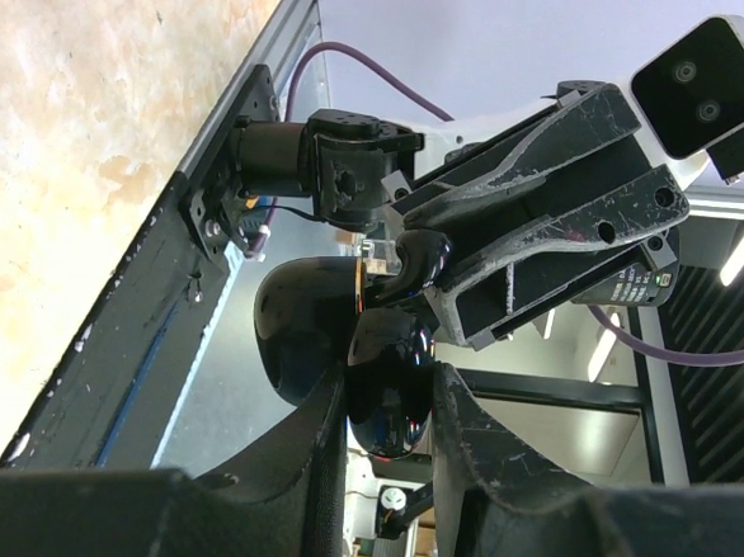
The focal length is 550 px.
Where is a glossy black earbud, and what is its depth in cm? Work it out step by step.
Location: (392, 348)
Edge pixels: (384, 456), (393, 310)
Span in pixels = sqrt((393 - 384)^2 + (456 - 310)^2) = 146 px
True span ≈ 3.7 cm
Distance = focal length * true span / span in pixels = 550 * 3.7 / 146 = 13.9 cm
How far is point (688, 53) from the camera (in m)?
0.22
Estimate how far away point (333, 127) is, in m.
0.42
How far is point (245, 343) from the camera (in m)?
0.54
